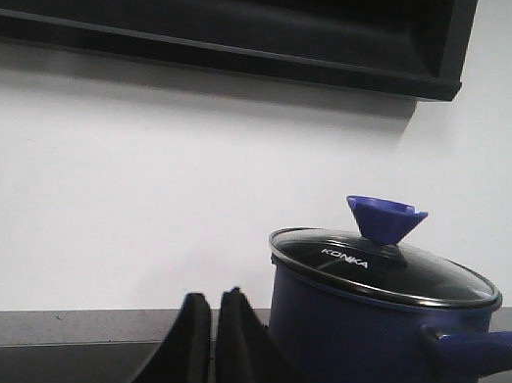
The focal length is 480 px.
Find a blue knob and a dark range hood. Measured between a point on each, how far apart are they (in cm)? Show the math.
Blue knob: at (385, 217), depth ≈ 35.2 cm
Dark range hood: at (195, 23), depth ≈ 51.8 cm
Difference across the image ≈ 24.5 cm
Depth difference = 51.8 - 35.2 = 16.6 cm
Distance = √(difference across the image² + depth difference²) = √(24.5² + 16.6²) = 29.6 cm
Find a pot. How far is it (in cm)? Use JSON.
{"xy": [364, 341], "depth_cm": 31.1}
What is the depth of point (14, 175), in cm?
54.0
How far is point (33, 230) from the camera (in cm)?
55.7
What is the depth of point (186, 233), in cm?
61.0
